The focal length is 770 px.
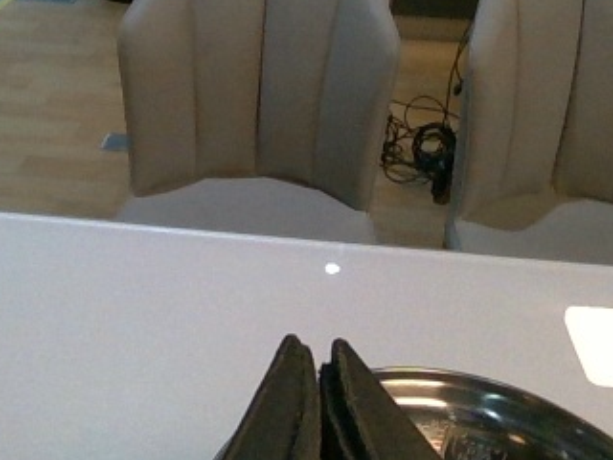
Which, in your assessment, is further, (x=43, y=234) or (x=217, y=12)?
(x=217, y=12)

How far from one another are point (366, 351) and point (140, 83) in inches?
32.12

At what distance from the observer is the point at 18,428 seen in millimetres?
545

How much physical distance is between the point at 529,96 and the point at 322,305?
820mm

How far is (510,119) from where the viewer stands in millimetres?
1362

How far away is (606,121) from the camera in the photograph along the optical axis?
4.569 ft

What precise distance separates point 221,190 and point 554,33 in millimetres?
644

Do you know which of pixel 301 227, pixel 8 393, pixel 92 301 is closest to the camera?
pixel 8 393

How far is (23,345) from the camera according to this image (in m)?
0.62

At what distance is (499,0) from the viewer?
50.32 inches

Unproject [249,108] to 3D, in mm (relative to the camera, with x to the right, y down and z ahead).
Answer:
(-107, -229, 1430)

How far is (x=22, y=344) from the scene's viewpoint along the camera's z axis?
618 mm

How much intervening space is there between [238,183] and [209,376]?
0.87 m

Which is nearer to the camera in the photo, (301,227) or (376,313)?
(376,313)

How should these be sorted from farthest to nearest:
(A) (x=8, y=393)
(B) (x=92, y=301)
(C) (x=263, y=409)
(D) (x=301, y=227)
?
1. (D) (x=301, y=227)
2. (B) (x=92, y=301)
3. (A) (x=8, y=393)
4. (C) (x=263, y=409)

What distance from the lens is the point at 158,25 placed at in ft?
4.22

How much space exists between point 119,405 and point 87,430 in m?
0.03

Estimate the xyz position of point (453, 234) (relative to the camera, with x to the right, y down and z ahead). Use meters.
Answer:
(0.256, 0.007, 1.377)

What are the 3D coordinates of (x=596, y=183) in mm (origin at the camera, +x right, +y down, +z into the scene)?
(536, -88, 1461)

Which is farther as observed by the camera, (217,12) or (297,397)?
(217,12)

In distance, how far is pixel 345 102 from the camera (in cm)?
133.1

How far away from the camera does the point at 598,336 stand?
689 mm

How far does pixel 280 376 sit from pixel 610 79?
1403mm
